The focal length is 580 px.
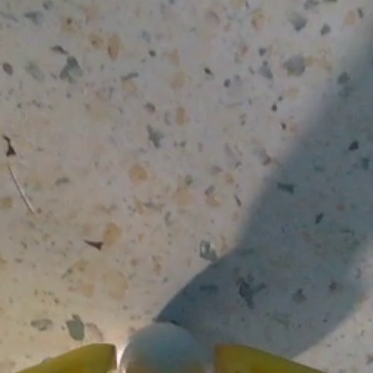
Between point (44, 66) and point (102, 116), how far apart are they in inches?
0.46

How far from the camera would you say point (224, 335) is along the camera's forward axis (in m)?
0.110

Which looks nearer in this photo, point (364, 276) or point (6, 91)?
point (6, 91)

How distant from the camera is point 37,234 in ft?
0.308

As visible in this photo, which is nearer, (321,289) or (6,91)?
(6,91)

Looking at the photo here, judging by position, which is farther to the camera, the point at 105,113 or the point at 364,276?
the point at 364,276

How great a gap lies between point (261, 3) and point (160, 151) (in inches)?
1.12

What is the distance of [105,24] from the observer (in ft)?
0.280

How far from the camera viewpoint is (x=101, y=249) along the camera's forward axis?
0.320 ft

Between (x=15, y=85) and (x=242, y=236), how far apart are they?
0.153 feet

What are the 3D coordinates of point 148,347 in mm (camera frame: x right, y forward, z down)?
(-6, 95, 26)

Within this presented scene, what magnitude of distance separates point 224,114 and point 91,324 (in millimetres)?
43

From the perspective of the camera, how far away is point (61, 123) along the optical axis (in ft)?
0.291

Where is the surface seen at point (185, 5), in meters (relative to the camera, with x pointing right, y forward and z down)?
(0.000, 0.087, -0.028)

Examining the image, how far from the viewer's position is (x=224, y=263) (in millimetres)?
105

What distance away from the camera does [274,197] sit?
0.337ft

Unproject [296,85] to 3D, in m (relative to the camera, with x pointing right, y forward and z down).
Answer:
(0.018, 0.097, -0.017)

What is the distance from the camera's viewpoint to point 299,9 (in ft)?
0.303

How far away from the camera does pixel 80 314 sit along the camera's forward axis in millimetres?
101
